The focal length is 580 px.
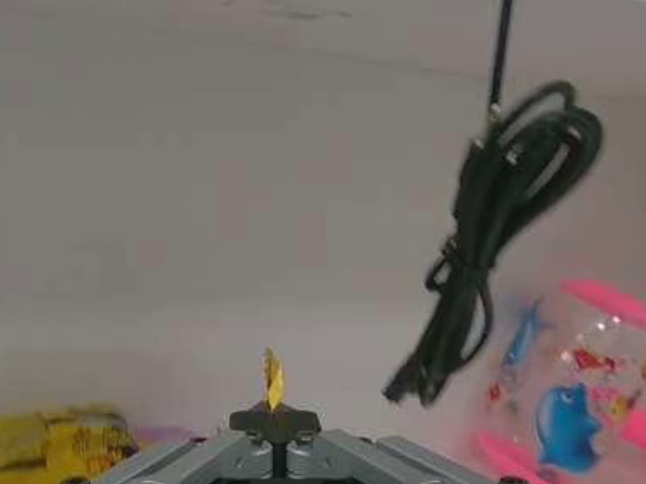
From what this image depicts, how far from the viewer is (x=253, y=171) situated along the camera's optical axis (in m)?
0.39

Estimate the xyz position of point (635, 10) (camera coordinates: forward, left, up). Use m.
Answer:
(0.240, -0.118, 0.089)

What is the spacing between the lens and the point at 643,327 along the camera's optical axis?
480 millimetres

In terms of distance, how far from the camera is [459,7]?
0.24 meters

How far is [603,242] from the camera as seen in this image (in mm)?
561

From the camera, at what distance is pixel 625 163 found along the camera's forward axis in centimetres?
55.4

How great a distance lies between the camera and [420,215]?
0.46 meters

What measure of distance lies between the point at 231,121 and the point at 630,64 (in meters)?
0.23

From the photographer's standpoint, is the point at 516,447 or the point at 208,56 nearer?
the point at 208,56

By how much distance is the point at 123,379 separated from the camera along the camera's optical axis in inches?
14.52

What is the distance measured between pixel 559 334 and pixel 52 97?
1.364 ft

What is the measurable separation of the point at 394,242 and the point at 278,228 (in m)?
0.10

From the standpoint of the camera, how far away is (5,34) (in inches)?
11.80

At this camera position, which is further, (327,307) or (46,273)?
(327,307)

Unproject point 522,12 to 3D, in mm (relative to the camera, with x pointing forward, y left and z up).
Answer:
(250, -80, 94)

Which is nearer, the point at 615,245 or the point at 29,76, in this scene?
the point at 29,76

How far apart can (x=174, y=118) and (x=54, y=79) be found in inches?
2.94
